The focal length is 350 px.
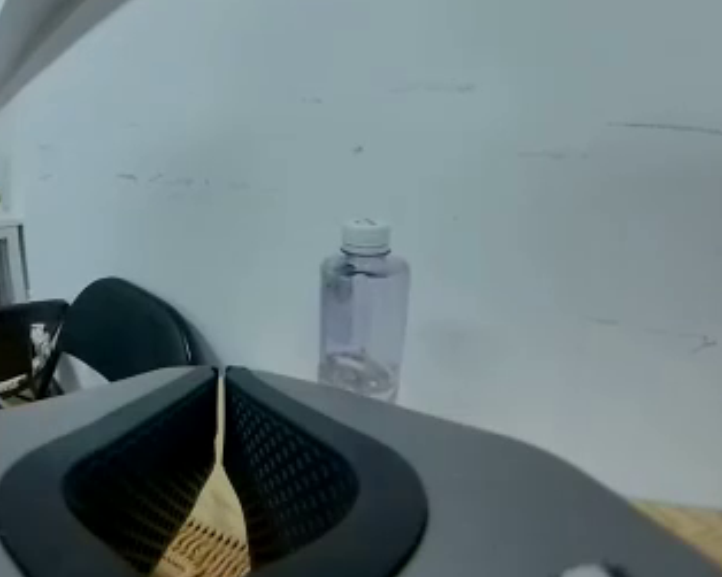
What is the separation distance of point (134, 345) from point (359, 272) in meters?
0.457

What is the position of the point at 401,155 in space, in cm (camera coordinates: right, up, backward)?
(3.9, 11.2, -29.7)

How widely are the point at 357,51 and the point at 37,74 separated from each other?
113.9 cm

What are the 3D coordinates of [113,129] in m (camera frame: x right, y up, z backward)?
(-0.447, 0.287, -0.484)

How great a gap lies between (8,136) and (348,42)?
173.3 centimetres

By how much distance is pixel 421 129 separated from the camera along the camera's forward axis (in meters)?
0.283

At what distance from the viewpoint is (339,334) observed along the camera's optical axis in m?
0.250

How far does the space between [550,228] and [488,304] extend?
0.077 metres

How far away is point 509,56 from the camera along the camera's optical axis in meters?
0.236

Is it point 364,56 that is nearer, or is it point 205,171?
point 364,56

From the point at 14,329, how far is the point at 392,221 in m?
0.918

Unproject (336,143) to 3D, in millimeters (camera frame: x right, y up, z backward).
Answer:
(-17, 137, -319)

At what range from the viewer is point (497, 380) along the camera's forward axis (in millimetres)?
319

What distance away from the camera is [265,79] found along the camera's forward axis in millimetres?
325

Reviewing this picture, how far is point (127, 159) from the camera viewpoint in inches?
18.98

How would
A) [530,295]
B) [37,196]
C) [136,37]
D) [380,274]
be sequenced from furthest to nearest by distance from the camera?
[37,196] → [136,37] → [530,295] → [380,274]

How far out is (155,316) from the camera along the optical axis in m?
0.479

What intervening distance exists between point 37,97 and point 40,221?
17.21 inches

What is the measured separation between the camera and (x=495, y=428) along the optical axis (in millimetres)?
331

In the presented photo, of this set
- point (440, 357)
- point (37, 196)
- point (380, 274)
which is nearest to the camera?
point (380, 274)

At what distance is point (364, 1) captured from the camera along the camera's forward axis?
0.259m

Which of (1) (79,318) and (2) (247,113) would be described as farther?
(1) (79,318)

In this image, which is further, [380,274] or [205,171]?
[205,171]
